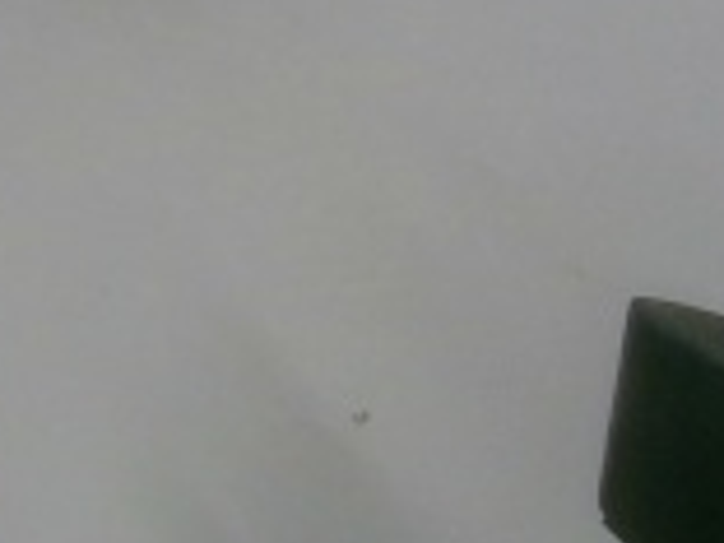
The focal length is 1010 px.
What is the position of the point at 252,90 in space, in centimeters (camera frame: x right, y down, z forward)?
(-2.8, -4.5, 25.2)

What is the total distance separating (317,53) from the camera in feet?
0.850

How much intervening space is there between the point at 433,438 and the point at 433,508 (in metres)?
0.014

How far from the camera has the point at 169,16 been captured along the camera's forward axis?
266mm

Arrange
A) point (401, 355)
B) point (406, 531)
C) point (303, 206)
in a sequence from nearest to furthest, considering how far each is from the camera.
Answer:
point (406, 531) < point (401, 355) < point (303, 206)

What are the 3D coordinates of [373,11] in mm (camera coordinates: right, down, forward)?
(2, -67, 268)

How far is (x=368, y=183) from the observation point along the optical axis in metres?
0.236

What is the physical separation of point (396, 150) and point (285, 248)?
38mm

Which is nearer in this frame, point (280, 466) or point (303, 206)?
point (280, 466)

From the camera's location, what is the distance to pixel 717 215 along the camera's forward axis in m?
0.234

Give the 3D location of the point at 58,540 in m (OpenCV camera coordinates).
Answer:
(-0.058, 0.051, 0.185)

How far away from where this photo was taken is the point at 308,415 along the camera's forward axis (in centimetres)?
20.2

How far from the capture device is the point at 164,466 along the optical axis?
0.638 ft

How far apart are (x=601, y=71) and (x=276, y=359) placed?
0.110m

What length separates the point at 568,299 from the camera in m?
0.221

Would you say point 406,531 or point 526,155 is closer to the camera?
point 406,531

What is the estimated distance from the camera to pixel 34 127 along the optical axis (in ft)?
0.796

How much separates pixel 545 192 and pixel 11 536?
0.448ft

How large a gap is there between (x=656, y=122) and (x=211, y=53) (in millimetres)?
108

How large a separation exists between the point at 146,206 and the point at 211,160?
0.065 feet

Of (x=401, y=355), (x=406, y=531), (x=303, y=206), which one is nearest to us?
(x=406, y=531)

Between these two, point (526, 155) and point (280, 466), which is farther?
point (526, 155)

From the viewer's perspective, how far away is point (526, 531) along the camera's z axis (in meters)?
0.192
